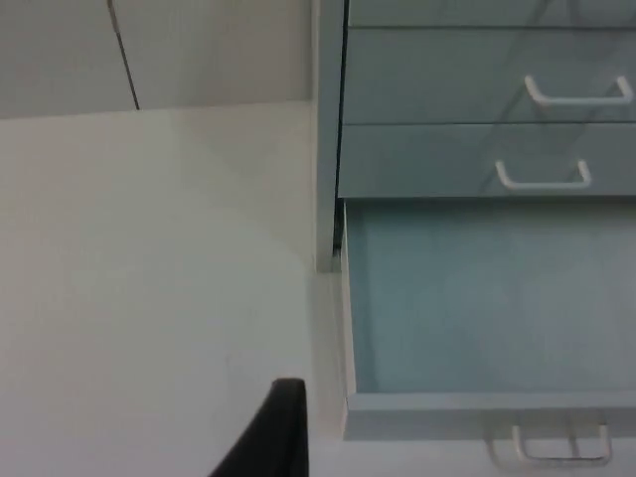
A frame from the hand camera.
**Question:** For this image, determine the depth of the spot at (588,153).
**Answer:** around 0.471 meters

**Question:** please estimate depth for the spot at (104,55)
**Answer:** around 0.649 meters

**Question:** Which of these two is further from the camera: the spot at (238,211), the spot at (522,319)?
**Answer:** the spot at (238,211)

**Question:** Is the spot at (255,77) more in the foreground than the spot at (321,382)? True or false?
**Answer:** false

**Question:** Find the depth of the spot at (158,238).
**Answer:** around 0.591 meters

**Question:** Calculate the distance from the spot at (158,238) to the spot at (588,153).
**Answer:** around 0.387 meters

